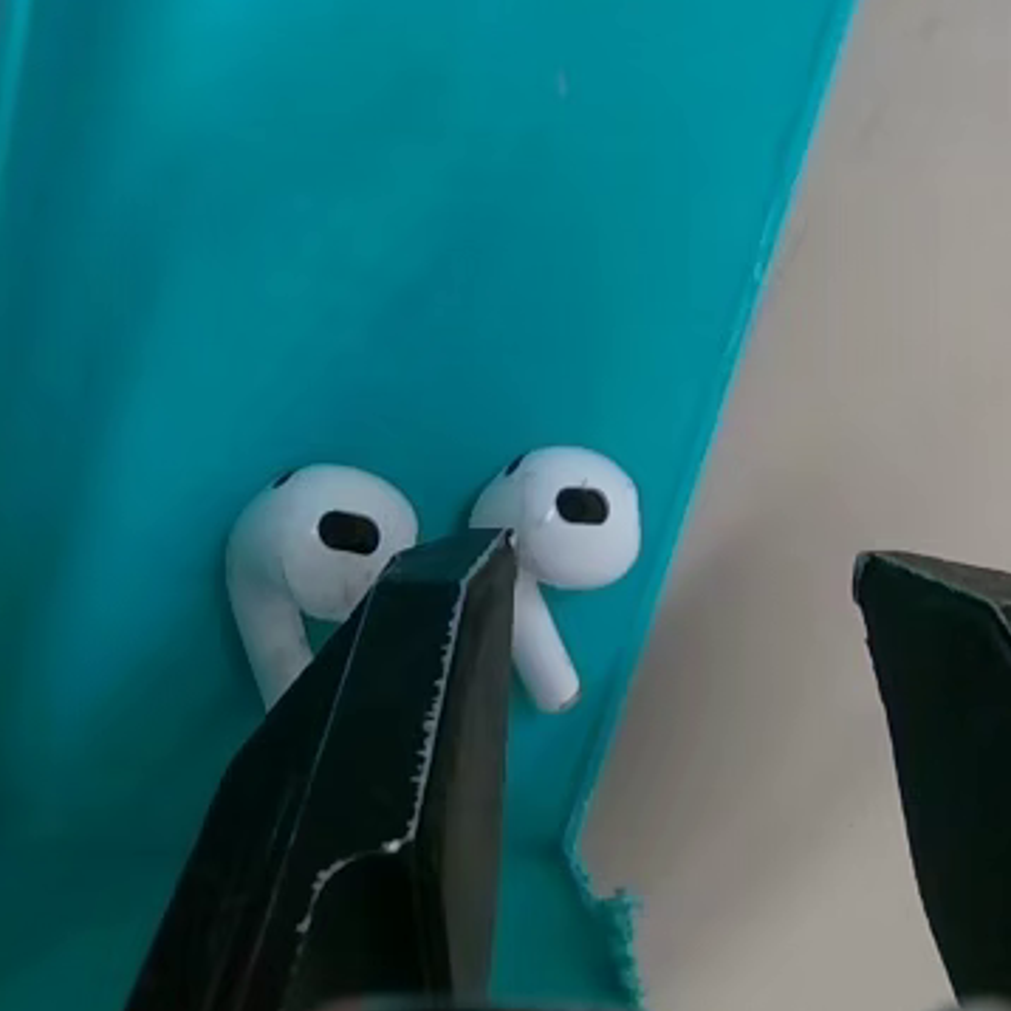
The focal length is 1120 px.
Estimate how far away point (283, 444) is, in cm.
11.1
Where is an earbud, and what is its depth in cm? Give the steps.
Location: (317, 537)
Edge pixels: (240, 629), (373, 475)
Apparent size = sqrt((373 - 240)^2 + (629 - 475)^2) = 203 px
Actual size: about 2.0 cm
Distance from the camera = focal length * actual size / apparent size = 1120 * 2.0 / 203 = 11.0 cm
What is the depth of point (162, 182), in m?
0.099
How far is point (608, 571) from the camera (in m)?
0.118
